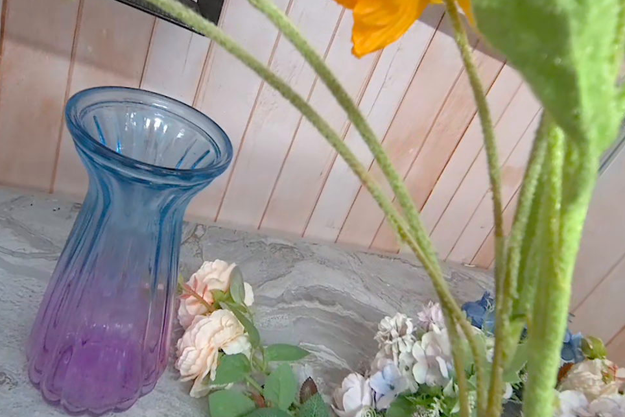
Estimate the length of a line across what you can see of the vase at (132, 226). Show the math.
Physical span ≈ 22.7 cm
Edge pixels: (103, 413), (154, 93)
Apparent span = √((154 − 103)² + (413 − 93)²) = 324 px
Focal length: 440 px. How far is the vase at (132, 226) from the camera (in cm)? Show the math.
Distance = focal length × physical span / apparent span = 440 × 22.7 / 324 = 30.8 cm
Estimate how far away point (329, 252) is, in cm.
67.0
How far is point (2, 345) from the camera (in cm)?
35.5
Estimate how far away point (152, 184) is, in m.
0.24
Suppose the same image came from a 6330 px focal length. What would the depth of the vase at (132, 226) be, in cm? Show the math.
Distance = focal length × physical span / apparent span = 6330 × 22.7 / 324 = 443.5 cm
